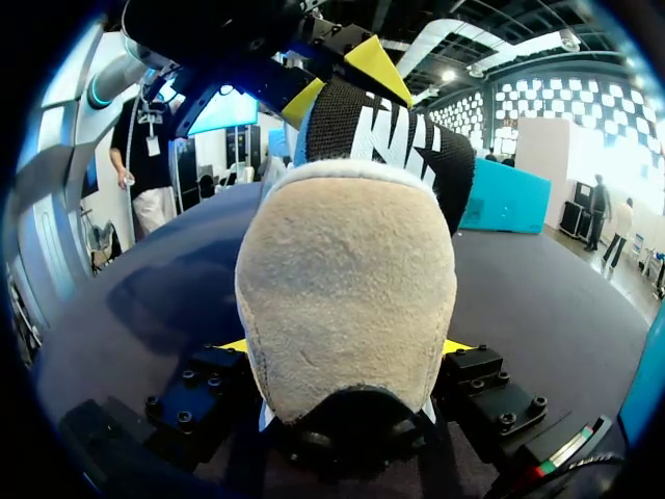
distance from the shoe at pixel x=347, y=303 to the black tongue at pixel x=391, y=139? 0.048 meters
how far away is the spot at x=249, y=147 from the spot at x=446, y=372 5.198 meters
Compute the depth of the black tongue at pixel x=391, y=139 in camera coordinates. 0.058 meters
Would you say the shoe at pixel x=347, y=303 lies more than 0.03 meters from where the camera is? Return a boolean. true
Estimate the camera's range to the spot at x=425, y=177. 0.064 meters
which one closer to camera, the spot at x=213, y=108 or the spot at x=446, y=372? the spot at x=446, y=372
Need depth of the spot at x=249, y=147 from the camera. 4.092 meters
